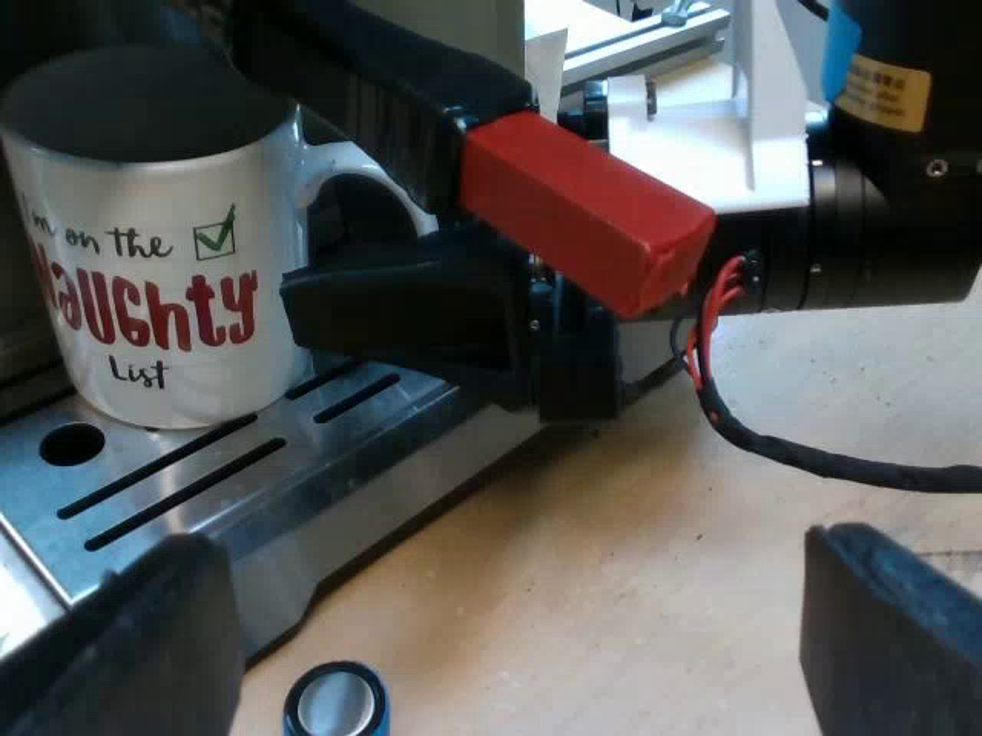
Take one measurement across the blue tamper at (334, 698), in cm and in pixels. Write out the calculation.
True size ≈ 2.4 cm
Edge pixels: (286, 698), (388, 698)
Size in the image = 388 − 286 = 102 px
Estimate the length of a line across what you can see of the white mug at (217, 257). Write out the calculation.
True size ≈ 11.6 cm
Edge pixels: (158, 47), (260, 408)
Size in the image = √((260 − 158)² + (408 − 47)²) = 375 px
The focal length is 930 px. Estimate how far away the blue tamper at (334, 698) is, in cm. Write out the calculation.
Depth = focal length × true size / size in the image = 930 × 2.4 / 102 = 21.9 cm
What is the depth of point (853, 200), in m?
0.27
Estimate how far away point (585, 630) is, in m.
0.33
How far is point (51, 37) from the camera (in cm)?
28.0
